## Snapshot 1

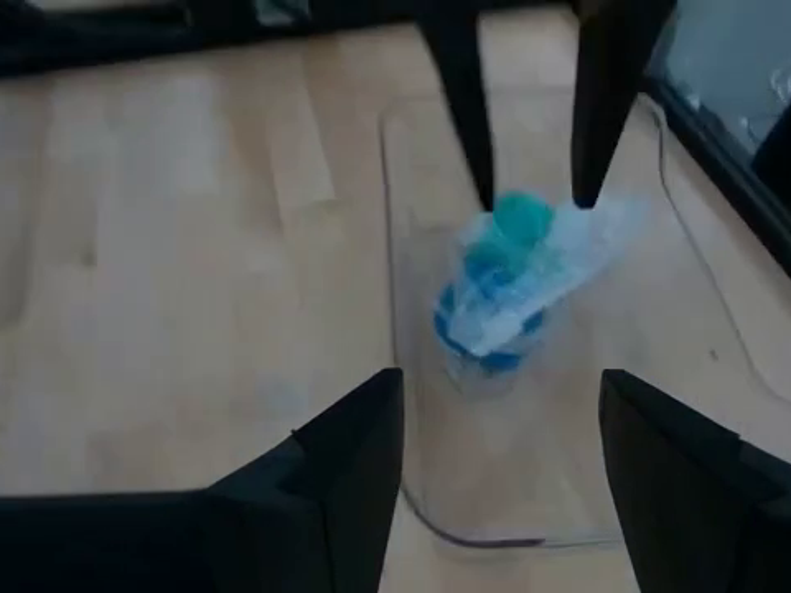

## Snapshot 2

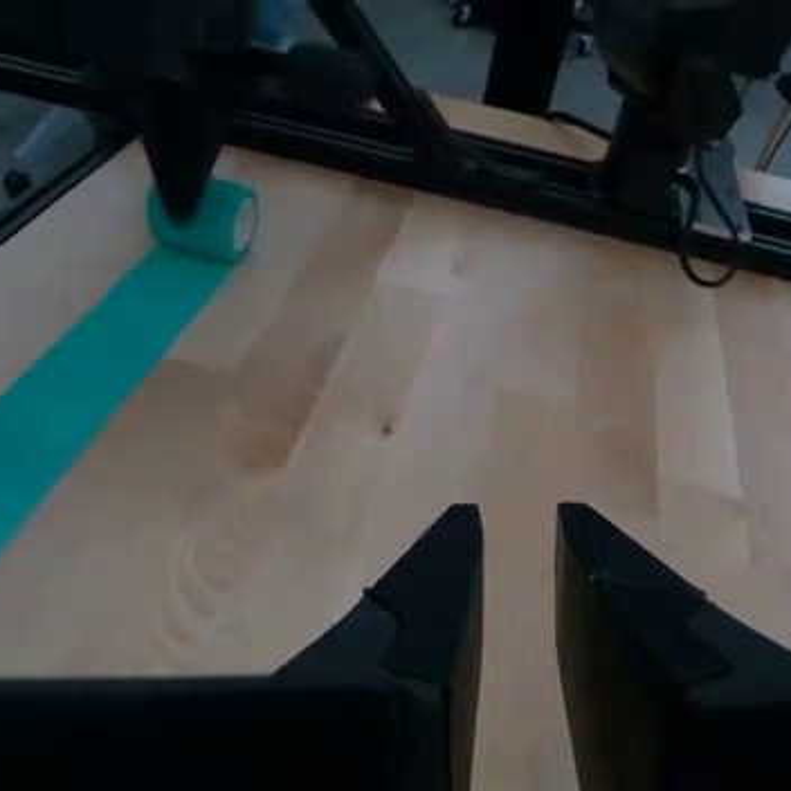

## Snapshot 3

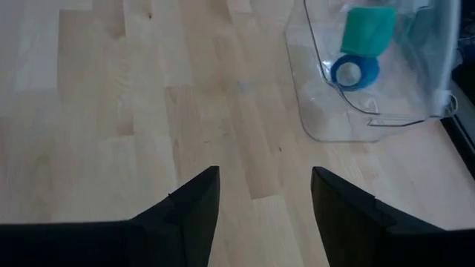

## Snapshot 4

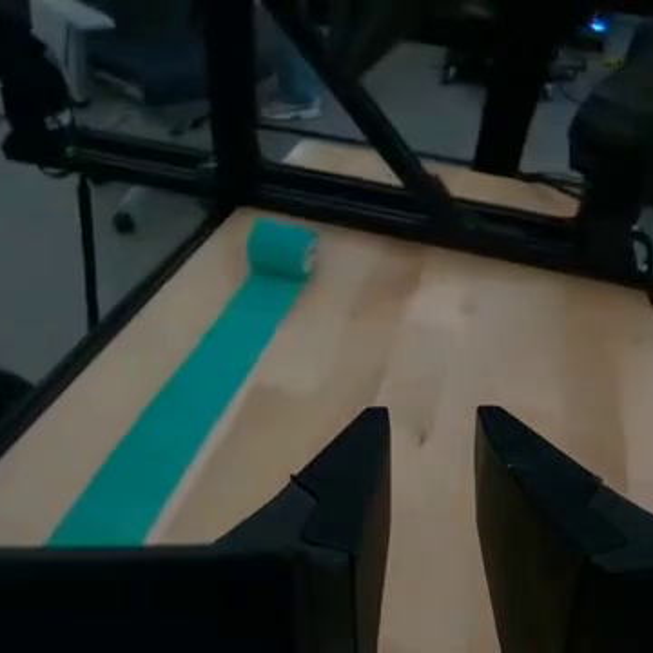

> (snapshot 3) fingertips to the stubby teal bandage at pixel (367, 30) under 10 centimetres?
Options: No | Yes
No
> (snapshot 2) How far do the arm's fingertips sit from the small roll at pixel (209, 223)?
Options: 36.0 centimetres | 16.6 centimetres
36.0 centimetres
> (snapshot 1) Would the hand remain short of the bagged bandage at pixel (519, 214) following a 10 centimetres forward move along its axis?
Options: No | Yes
Yes
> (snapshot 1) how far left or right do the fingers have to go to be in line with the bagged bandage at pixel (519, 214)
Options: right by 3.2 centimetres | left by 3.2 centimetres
right by 3.2 centimetres
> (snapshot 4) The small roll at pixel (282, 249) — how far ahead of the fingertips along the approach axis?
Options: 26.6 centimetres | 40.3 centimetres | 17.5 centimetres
40.3 centimetres
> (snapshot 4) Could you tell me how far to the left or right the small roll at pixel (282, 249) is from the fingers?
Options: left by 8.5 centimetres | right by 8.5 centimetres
left by 8.5 centimetres
